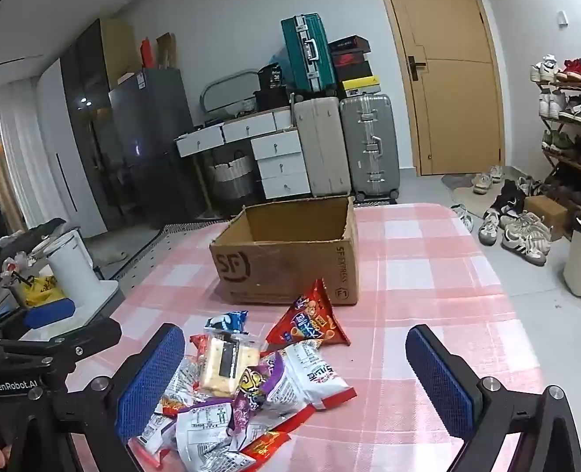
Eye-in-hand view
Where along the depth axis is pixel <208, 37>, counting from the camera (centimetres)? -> 196.1 cm
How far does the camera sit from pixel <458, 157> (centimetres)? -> 212.6 cm
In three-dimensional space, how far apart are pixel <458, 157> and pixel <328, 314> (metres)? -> 2.534 m
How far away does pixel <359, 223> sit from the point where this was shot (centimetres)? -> 58.1 cm
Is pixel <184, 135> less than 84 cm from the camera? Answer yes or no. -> no
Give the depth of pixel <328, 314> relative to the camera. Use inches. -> 11.8 in
